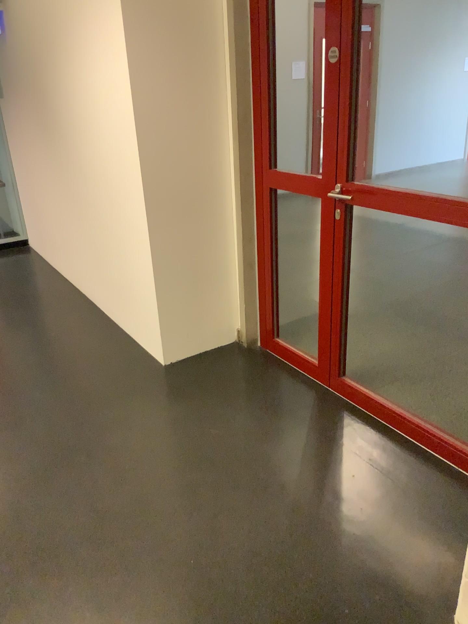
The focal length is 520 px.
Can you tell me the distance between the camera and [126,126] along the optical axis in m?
2.60

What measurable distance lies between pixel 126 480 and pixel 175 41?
2.07m

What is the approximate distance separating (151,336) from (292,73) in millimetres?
1717

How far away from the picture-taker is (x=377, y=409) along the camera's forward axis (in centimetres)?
250

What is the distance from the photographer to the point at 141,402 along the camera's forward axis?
2734mm

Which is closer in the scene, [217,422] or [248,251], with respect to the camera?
[217,422]

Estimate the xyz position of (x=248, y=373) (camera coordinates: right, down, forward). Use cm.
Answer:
(9, 39, 296)

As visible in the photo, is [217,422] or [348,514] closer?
[348,514]

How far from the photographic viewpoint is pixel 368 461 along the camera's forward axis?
223 cm

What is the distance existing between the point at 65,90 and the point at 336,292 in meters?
2.21

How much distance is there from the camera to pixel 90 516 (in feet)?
6.58

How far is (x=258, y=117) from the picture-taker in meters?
2.69

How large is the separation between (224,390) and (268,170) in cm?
119

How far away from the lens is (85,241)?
3820 mm

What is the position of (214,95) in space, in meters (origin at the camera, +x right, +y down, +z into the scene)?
(-0.10, -1.11, 2.74)

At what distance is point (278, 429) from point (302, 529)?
0.62m

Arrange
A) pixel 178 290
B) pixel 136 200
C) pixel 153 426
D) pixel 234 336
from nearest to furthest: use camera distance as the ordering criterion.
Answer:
pixel 153 426
pixel 136 200
pixel 178 290
pixel 234 336

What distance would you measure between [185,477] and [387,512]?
0.82 metres

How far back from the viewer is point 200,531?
1.92m

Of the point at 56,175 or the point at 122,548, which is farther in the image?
the point at 56,175

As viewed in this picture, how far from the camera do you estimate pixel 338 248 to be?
244 centimetres

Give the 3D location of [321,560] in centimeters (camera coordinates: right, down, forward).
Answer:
(30, 88, 178)

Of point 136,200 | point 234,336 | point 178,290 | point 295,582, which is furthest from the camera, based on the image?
point 234,336
